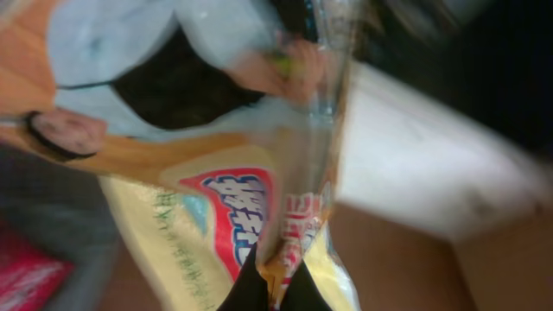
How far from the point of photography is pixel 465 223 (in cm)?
92.7

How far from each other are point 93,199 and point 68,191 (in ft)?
0.133

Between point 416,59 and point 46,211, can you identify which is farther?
point 416,59

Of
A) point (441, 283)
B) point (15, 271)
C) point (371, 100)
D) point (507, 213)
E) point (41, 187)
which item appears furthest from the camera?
point (441, 283)

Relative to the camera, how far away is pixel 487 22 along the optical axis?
1.821 feet

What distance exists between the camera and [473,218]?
35.60 inches

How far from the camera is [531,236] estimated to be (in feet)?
2.943

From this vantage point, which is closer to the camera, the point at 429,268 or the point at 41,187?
the point at 41,187

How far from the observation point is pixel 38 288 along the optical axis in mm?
416

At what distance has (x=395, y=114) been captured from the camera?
607 millimetres

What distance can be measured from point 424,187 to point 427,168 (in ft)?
0.291

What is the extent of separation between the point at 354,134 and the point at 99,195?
544 millimetres

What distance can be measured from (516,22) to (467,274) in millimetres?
868

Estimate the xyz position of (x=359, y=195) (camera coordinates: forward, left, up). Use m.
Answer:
(0.850, -0.247, -0.120)

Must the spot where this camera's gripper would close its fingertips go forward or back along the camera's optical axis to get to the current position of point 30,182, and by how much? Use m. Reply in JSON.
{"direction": "forward", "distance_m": 0.366}

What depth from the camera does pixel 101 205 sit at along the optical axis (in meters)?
0.507

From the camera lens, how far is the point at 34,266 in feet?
1.400

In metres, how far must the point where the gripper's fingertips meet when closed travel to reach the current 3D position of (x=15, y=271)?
0.515

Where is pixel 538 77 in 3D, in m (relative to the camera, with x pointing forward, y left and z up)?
(0.625, -0.587, 0.178)

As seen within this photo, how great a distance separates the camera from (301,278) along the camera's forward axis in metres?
0.070

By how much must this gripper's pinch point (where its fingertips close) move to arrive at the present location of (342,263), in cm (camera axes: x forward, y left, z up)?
(67.8, -18.1, -26.2)

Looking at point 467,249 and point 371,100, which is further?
point 467,249

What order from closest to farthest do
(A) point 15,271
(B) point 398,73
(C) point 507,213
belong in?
(A) point 15,271 → (B) point 398,73 → (C) point 507,213

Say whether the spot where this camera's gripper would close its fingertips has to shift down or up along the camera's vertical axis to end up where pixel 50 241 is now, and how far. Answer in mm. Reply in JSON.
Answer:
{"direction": "down", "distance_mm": 106}

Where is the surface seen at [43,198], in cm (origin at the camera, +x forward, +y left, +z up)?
(46.8, 39.4, -7.1)

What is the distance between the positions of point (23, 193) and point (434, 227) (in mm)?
1100

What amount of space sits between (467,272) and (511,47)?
2.672 ft
